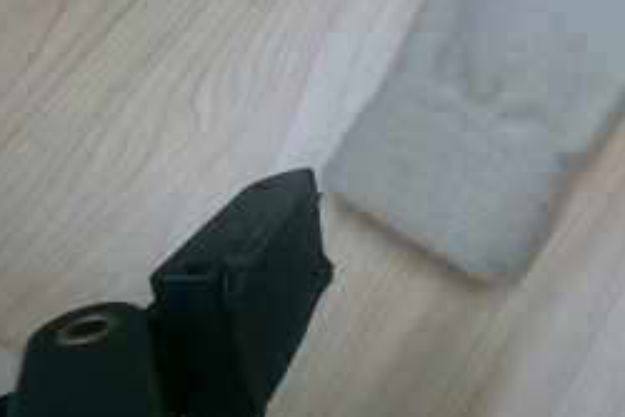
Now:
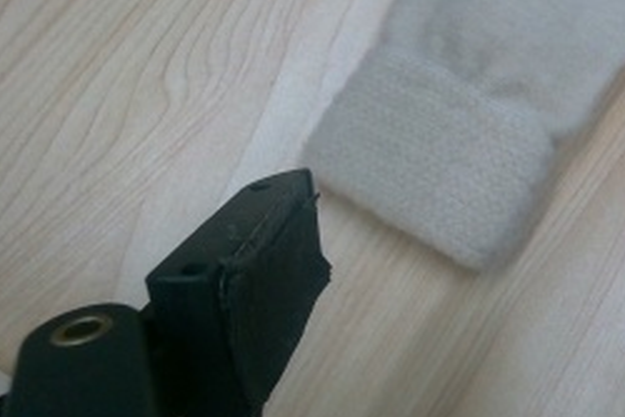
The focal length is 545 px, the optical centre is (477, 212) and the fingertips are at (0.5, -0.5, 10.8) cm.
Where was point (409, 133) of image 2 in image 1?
[425, 153]
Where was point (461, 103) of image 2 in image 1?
[474, 125]
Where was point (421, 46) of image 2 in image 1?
[436, 71]
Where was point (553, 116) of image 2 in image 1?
[562, 137]
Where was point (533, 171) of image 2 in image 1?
[542, 189]
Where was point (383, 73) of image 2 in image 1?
[401, 97]
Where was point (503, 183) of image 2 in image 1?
[514, 201]
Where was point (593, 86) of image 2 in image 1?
[599, 109]
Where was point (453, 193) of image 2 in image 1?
[467, 210]
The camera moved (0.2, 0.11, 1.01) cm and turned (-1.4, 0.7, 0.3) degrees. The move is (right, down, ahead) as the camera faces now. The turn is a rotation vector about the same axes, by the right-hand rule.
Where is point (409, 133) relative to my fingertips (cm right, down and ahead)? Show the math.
Same point in image 1: (425, 153)
Lens distortion: small
Without the rotation = (425, 153) rotated by (1.4, -0.7, -0.3) degrees = (418, 140)
Shift in x = 418 - 409 = 9 px, too small to triangulate
Depth ~ 17.8 cm
Right of the camera = (x - centre x) * depth / focal length = (409 - 477) * 17.8 / 545 = -2.2 cm
Down from the camera = (y - centre y) * depth / focal length = (133 - 212) * 17.8 / 545 = -2.6 cm
Offset = (right, down, depth) - fingertips = (-2.2, -2.6, 17.8) - (0.5, -0.5, 10.8) = (-2.7, -2.1, 7.0) cm
Is that point where the fingertips would close? no
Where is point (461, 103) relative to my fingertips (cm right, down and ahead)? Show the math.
Same point in image 1: (474, 125)
Lens distortion: small
Without the rotation = (474, 125) rotated by (1.4, -0.7, -0.3) degrees = (467, 111)
Shift in y = 111 - 103 = 8 px, too small to triangulate
Depth ~ 18.1 cm
Right of the camera = (x - centre x) * depth / focal length = (461 - 477) * 18.1 / 545 = -0.5 cm
Down from the camera = (y - centre y) * depth / focal length = (103 - 212) * 18.1 / 545 = -3.6 cm
Offset = (right, down, depth) - fingertips = (-0.5, -3.6, 18.1) - (0.5, -0.5, 10.8) = (-1.0, -3.1, 7.3) cm
Is that point where the fingertips would close? no
